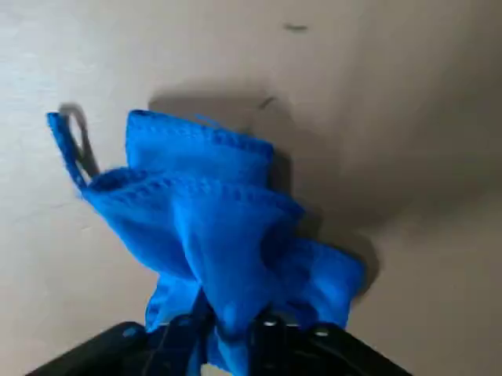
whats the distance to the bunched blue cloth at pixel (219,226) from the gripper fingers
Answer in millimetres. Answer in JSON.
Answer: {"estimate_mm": 63}
